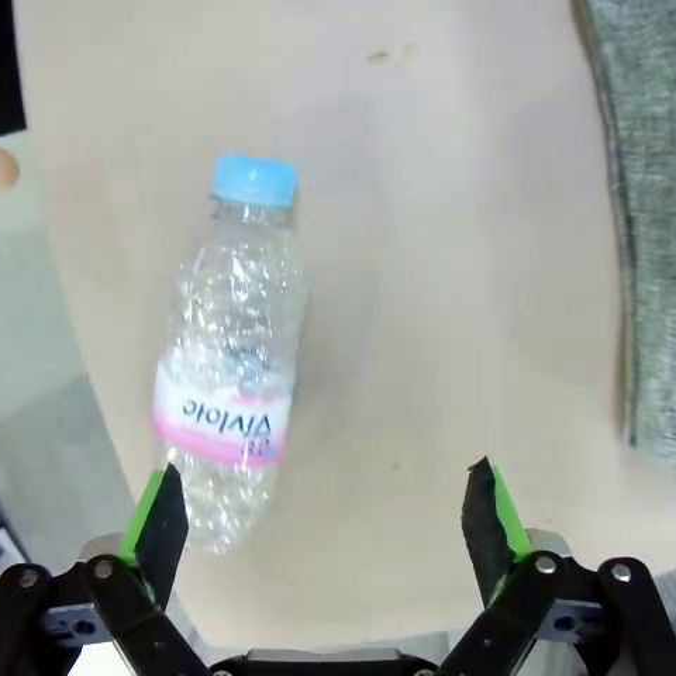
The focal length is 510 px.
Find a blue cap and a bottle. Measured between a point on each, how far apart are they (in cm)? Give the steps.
Blue cap: pixel (244, 179), depth: about 17.5 cm
Bottle: pixel (226, 379), depth: about 19.0 cm
Offset in the image plane: about 7.2 cm
Depth offset = 19.0 - 17.5 = 1.5 cm
Distance = sqrt(offset in the image plane^2 + depth offset^2) = sqrt(7.2^2 + 1.5^2) = 7.4 cm
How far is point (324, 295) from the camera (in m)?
0.224
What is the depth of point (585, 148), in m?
0.192
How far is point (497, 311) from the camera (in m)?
0.218
